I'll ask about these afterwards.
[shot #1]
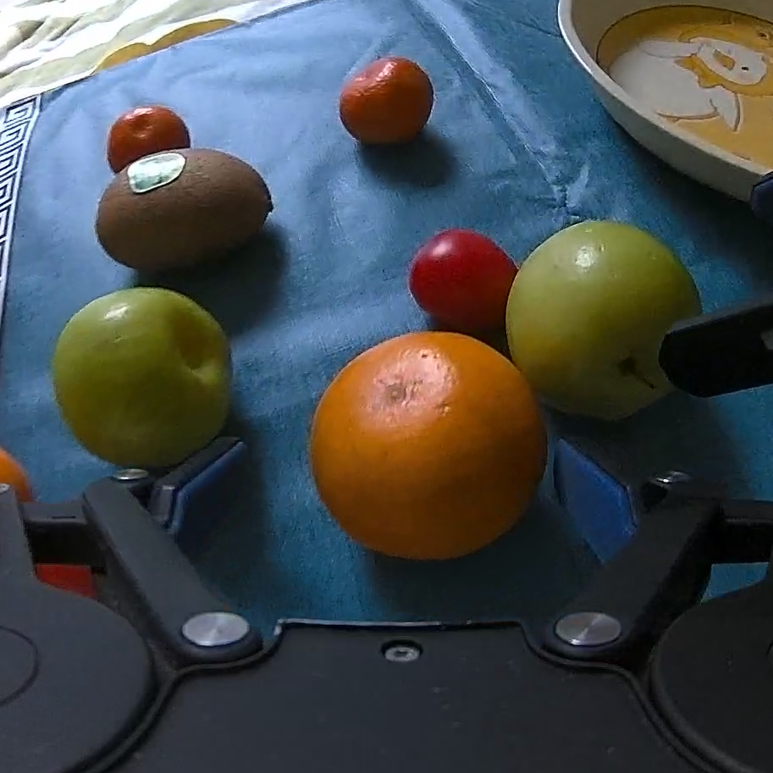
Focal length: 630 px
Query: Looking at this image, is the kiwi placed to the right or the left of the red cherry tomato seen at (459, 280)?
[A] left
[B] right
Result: A
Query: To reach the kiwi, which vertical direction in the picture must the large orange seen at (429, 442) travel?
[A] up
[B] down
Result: A
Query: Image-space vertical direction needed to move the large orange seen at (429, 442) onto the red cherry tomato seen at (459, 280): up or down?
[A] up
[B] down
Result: A
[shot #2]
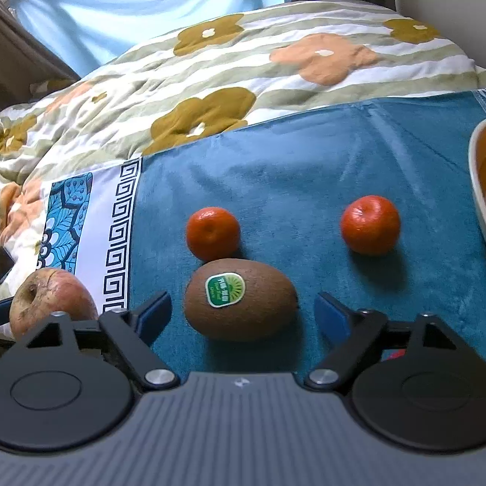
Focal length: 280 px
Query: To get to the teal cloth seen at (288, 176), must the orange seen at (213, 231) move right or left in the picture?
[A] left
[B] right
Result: B
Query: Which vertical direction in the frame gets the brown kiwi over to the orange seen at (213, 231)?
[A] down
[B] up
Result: B
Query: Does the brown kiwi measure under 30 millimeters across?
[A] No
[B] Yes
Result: A
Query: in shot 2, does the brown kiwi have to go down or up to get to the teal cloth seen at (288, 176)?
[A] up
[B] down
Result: A
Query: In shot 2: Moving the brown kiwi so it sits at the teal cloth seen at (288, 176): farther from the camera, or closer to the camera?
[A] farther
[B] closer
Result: A
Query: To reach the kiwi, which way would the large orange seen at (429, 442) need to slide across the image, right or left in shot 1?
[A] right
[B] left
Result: B
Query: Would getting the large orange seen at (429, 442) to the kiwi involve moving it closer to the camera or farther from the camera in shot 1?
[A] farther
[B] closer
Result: A
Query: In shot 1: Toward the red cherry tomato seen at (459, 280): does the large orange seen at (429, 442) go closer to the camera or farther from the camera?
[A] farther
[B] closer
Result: A
